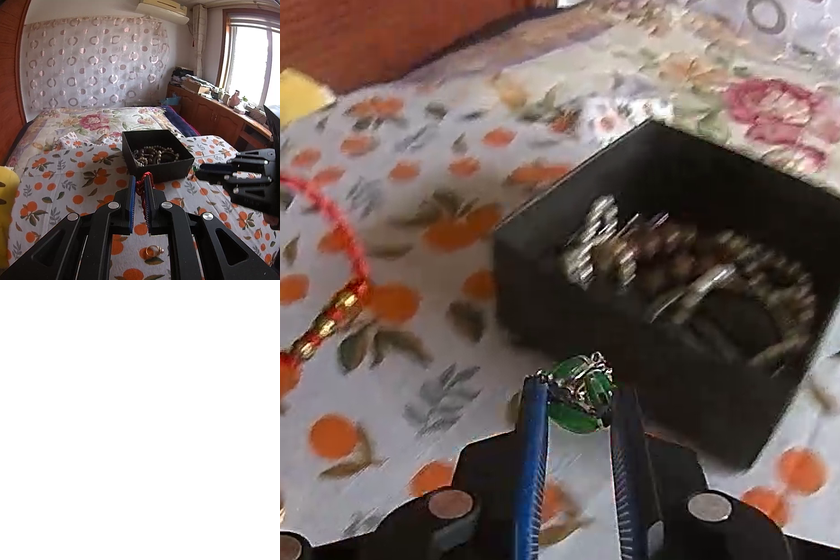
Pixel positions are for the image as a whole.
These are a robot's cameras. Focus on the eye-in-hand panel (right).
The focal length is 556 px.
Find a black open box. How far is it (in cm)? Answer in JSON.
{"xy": [663, 367], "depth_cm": 19.0}
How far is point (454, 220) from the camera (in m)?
0.305
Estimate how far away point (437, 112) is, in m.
0.402
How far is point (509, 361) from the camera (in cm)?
23.6
